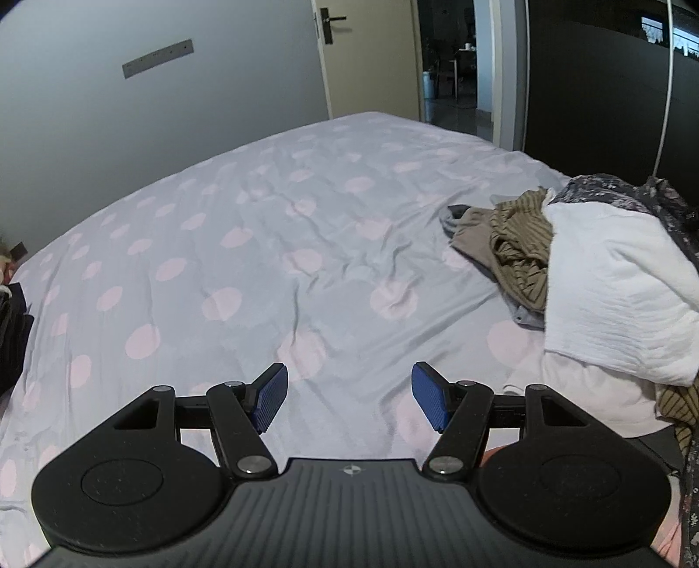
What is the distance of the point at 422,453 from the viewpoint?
29.3 cm

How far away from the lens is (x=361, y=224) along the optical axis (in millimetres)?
586

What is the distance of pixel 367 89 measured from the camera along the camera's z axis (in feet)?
5.828

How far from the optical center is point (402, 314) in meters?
0.425

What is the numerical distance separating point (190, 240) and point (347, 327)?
0.426 metres

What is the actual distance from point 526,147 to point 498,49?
629 mm

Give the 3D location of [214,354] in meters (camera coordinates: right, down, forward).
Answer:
(-0.191, 0.076, 0.410)

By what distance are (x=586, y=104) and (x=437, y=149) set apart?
111.5 centimetres

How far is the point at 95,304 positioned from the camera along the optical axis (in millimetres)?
517

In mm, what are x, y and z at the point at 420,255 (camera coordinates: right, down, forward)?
(104, -68, 509)

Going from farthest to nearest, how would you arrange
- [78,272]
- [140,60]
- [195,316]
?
[140,60] → [78,272] → [195,316]

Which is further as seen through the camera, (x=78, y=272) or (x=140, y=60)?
(x=140, y=60)

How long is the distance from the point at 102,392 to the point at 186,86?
1.634 meters

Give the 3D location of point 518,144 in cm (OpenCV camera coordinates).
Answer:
(99.1, -93.8, 164.3)

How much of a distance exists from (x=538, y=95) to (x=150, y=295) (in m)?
1.953

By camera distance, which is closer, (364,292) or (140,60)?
(364,292)

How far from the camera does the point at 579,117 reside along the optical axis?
1.189 meters

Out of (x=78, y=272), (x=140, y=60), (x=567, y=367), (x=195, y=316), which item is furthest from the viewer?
(x=140, y=60)

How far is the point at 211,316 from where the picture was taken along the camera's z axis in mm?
458

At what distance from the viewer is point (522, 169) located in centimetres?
73.1

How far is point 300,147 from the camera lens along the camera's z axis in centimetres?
96.3

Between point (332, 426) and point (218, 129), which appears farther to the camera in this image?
point (218, 129)

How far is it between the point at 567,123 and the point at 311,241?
1.634 m
